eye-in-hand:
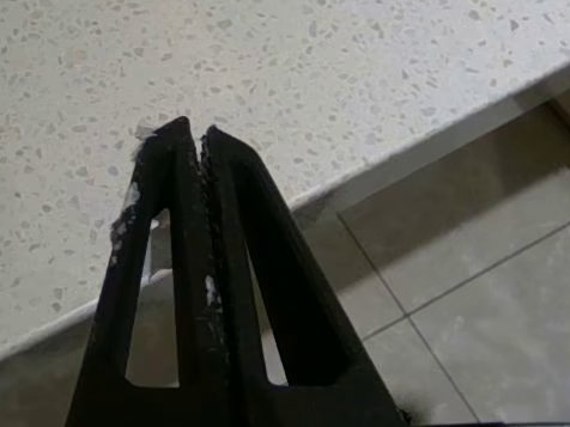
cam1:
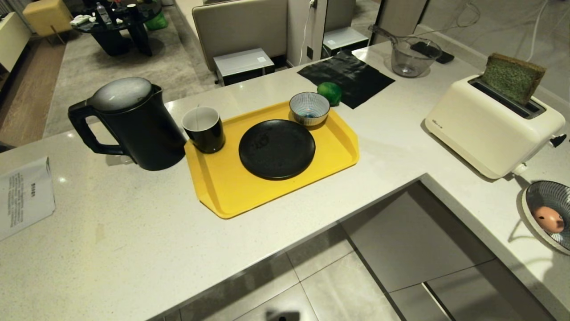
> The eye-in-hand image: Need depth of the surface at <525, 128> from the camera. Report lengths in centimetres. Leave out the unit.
135.5
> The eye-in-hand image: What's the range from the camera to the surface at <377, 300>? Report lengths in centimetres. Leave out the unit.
120.9
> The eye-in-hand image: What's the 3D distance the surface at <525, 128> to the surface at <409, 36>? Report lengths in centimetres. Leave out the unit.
109.4
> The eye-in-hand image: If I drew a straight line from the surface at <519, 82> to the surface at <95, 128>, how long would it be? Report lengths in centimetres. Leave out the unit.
16.0
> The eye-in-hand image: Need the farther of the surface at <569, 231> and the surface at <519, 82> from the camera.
surface at <569, 231>
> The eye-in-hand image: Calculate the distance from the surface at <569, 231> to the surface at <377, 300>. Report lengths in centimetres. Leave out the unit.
32.4
